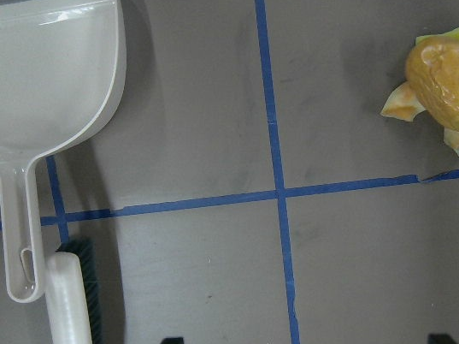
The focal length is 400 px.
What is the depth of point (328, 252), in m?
0.445
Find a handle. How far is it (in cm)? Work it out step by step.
Position in the image: (21, 231)
Edges: (17, 162), (27, 301)
Size in pixels = √((27 − 17)² + (301 − 162)²) = 139 px
True size ≈ 12.8 cm
Depth = focal length × true size / size in pixels = 400 × 12.8 / 139 = 36.8 cm
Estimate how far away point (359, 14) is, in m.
0.416
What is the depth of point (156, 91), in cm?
42.1
